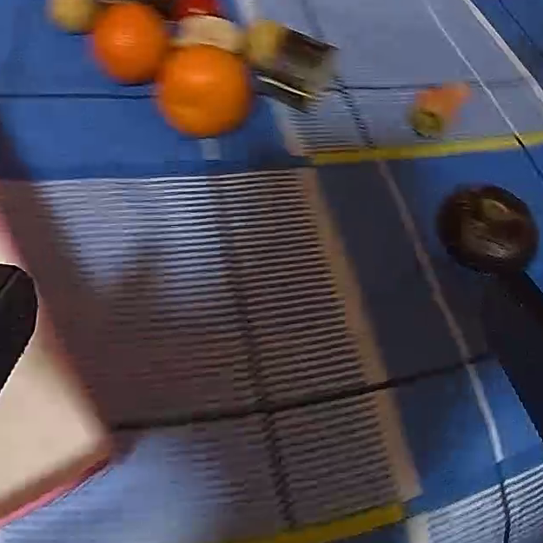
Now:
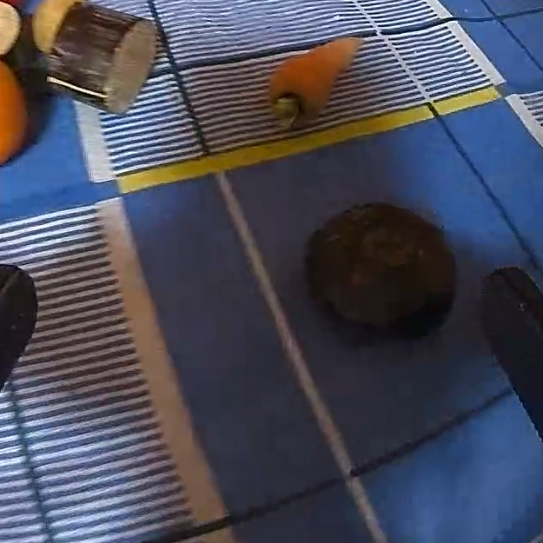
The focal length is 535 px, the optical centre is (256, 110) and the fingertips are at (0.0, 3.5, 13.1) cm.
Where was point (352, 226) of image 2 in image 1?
[473, 196]
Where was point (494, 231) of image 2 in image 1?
out of view
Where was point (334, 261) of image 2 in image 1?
[460, 220]
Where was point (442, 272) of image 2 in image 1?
[531, 236]
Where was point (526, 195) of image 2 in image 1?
out of view
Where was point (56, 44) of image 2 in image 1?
[273, 54]
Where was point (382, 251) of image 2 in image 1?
[496, 211]
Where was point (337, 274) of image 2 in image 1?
[462, 229]
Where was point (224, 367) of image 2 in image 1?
[387, 282]
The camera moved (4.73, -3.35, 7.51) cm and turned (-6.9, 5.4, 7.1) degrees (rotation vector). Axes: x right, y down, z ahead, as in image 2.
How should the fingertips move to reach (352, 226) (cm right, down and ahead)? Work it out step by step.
Match in image 1: (473, 196)
Lens distortion: significant, but it mostly cancels in the depth
Without the rotation = (473, 196) rotated by (6.9, -5.4, -7.1) degrees = (419, 106)
Disparity in y = 106 - 226 = -120 px
Pixels from centre = 106 - 110 = -4 px
Depth = (focal length × move down - pixels from centre × move ahead) / disparity = (535 × (-3.35) - (-4) × 7.51) / (-120) = (-1792.25 - (-30.04)) / (-120) = -1762.21 / (-120) = 14.7 cm
Right of the camera = (x - centre x) × depth / focal length = (352 - 256) × 14.7 / 535 = 2.6 cm
Down from the camera = (y - centre y) × depth / focal length = (226 - 110) × 14.7 / 535 = 3.2 cm
Offset = (right, down, depth) - fingertips = (2.6, 3.2, 14.7) - (0.0, 3.5, 13.1) = (2.6, -0.3, 1.6) cm
If I closed now, would that point be between the fingertips? no
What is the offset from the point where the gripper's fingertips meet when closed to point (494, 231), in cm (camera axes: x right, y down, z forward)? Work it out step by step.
Match in image 1: out of view, so can't triangulate
Depth ≈ 17.3 cm
Right of the camera ≈ 8.4 cm
Down from the camera ≈ 4.3 cm
Offset = (right, down, depth) - fingertips = (8.4, 4.3, 17.3) - (0.0, 3.5, 13.1) = (8.4, 0.8, 4.2) cm
If I closed now, would that point be between the fingertips? no
